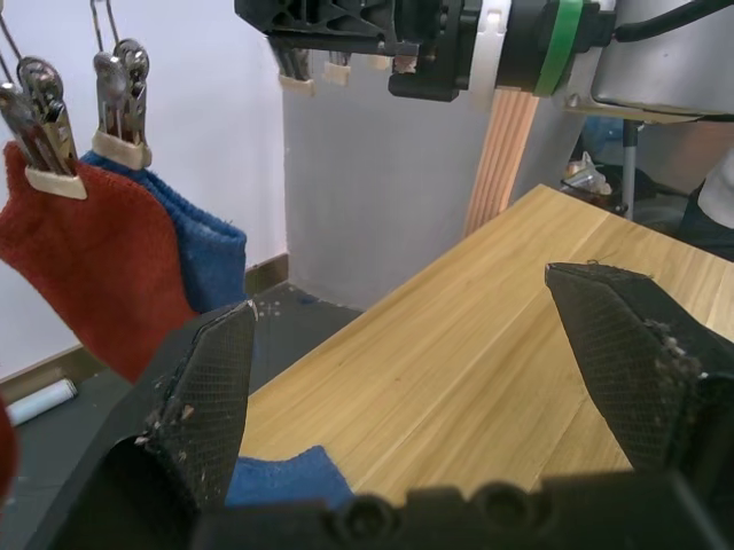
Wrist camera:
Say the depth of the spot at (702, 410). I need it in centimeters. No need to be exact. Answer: About 6 centimeters.
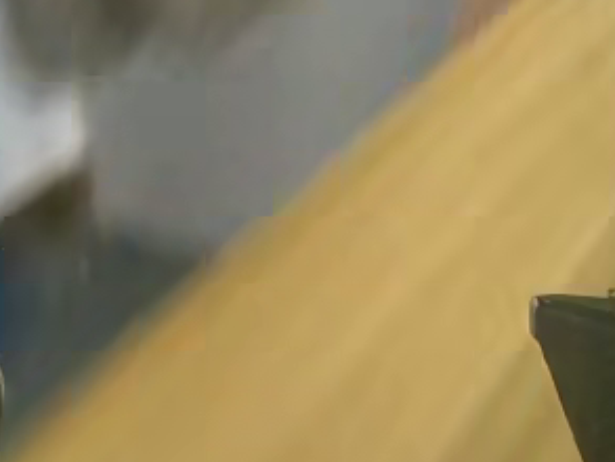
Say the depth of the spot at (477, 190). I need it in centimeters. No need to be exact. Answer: About 36 centimeters.
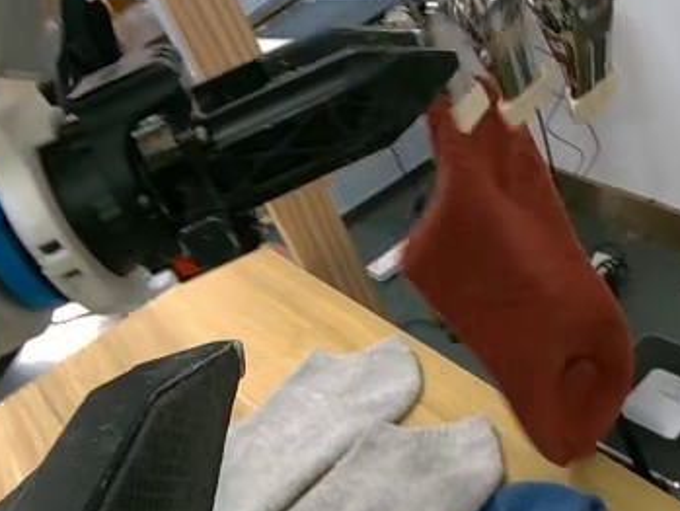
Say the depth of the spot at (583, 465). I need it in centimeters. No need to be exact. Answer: About 35 centimeters.
